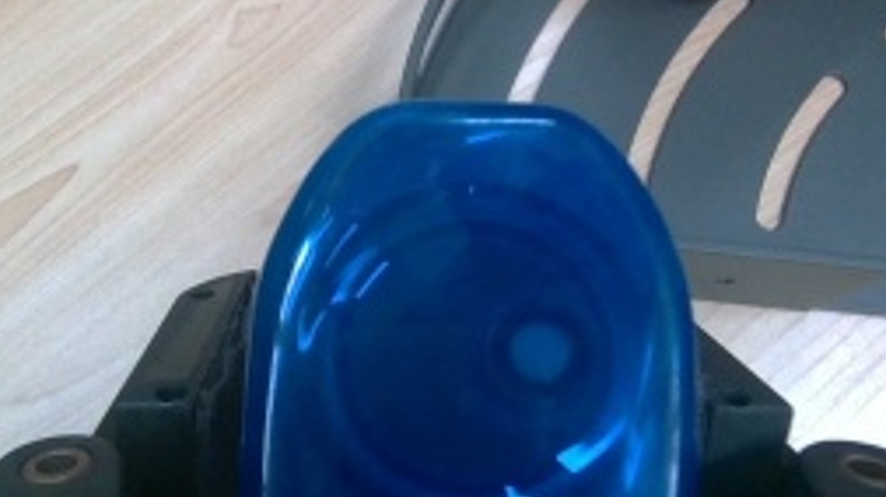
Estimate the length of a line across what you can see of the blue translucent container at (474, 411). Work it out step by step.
Actual span ≈ 4.6 cm
Edges: (246, 407), (695, 407)
Span in pixels = 695 - 246 = 449 px
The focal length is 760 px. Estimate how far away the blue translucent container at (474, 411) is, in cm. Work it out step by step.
Depth = focal length × actual span / span in pixels = 760 × 4.6 / 449 = 7.8 cm
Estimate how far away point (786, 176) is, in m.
0.224
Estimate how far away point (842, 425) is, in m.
0.207
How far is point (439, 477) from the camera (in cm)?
7.6
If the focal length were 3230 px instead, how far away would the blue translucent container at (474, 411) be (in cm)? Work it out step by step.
Depth = focal length × actual span / span in pixels = 3230 × 4.6 / 449 = 33.1 cm
